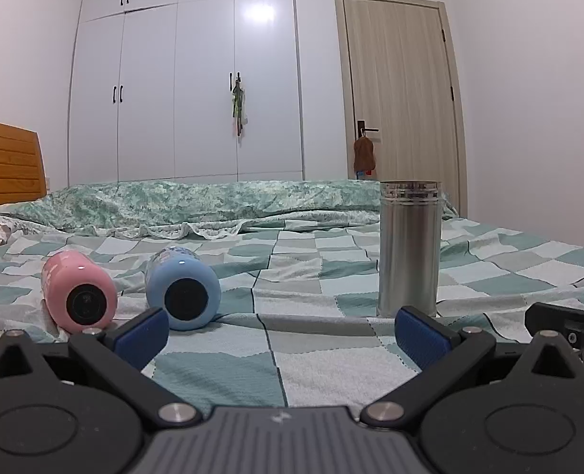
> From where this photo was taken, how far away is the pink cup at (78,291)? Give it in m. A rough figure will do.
0.31 m
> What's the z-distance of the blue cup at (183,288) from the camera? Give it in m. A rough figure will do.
0.34 m
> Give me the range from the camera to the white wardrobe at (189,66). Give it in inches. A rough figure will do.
84 in
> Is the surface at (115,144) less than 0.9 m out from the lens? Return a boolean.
false
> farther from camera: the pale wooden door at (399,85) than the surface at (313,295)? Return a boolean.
true
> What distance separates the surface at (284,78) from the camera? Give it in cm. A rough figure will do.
220 cm
